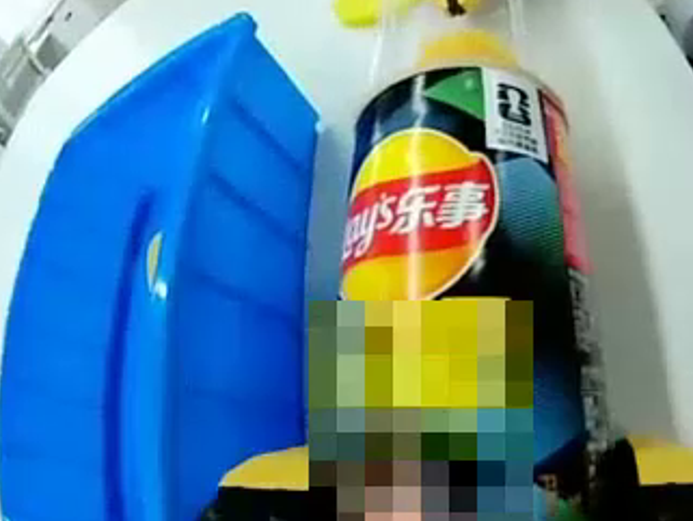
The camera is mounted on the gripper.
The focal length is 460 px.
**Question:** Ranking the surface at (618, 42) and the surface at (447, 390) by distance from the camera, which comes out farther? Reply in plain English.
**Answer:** The surface at (618, 42) is further.

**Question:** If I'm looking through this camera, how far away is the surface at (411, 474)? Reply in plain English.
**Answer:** Approximately 7.6 centimetres.

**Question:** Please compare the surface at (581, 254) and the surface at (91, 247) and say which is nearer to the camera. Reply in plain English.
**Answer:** The surface at (581, 254) is closest.

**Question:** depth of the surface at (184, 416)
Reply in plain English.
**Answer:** That's 11.2 centimetres.

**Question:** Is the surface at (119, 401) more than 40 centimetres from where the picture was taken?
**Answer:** No

